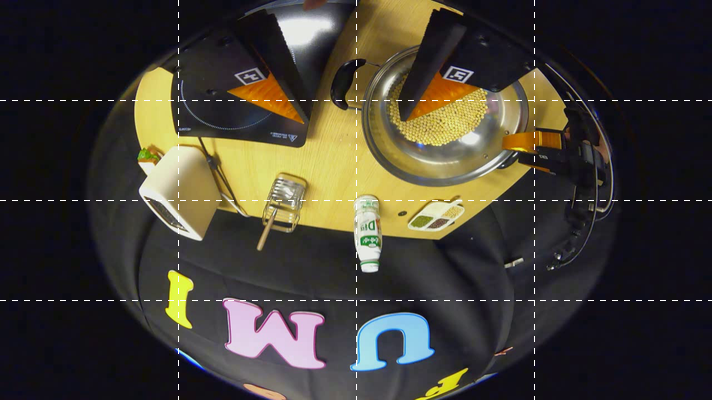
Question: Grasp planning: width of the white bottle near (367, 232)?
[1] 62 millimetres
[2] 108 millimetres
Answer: [1] 62 millimetres

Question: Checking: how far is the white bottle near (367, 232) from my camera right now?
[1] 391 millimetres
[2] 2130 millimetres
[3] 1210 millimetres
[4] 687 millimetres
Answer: [1] 391 millimetres

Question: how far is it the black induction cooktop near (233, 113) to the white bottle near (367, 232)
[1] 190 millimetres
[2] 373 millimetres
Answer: [2] 373 millimetres

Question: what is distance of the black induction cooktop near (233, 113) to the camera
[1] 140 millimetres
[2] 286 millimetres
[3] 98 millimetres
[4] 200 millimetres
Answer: [4] 200 millimetres

